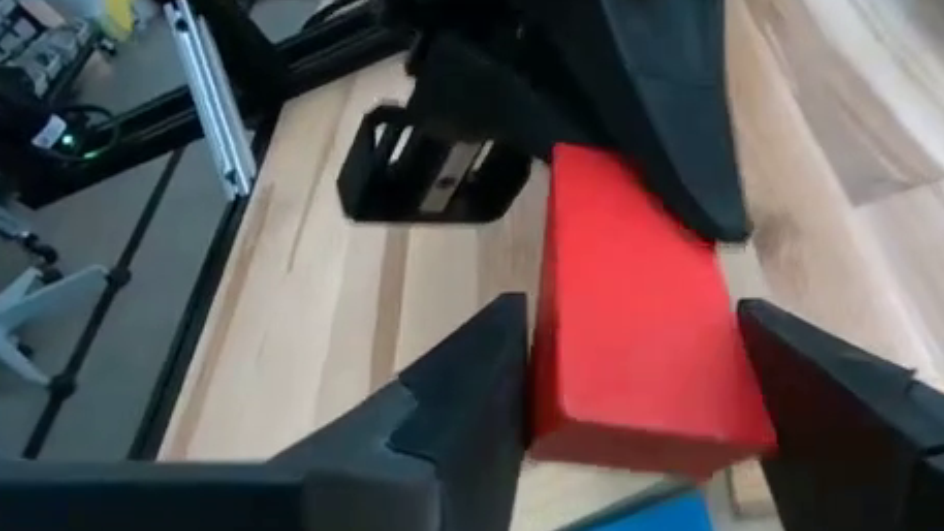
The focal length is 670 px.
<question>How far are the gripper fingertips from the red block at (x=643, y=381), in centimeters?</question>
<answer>around 2.2 centimeters</answer>
